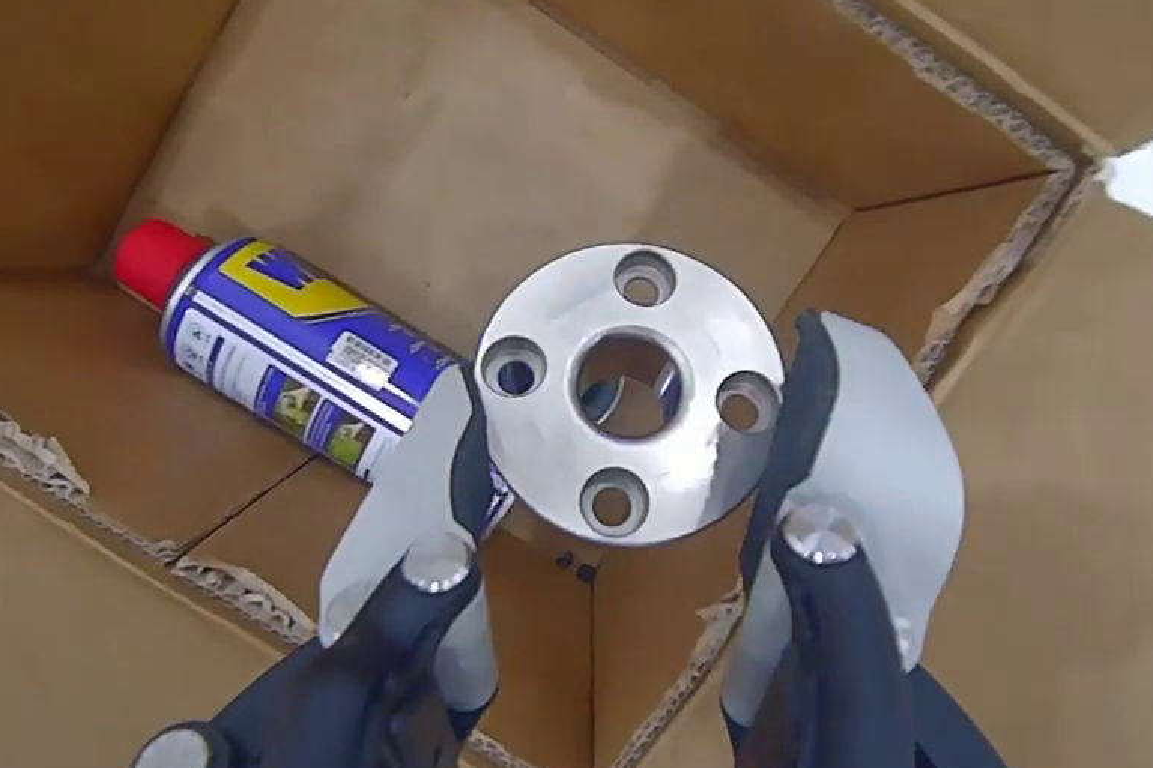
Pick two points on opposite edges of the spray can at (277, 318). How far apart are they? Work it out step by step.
Actual size ≈ 6.3 cm
Opposite edges: (227, 398), (310, 266)
Size in pixels = sqrt((310 - 227)^2 + (398 - 266)^2) = 156 px
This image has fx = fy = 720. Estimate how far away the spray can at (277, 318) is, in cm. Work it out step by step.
Depth = focal length * actual size / size in pixels = 720 * 6.3 / 156 = 29.1 cm
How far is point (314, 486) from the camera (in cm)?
29.3
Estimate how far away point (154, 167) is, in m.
0.34
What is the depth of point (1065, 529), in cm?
17.6
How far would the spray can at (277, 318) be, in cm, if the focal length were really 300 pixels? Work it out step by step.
Depth = focal length * actual size / size in pixels = 300 * 6.3 / 156 = 12.1 cm
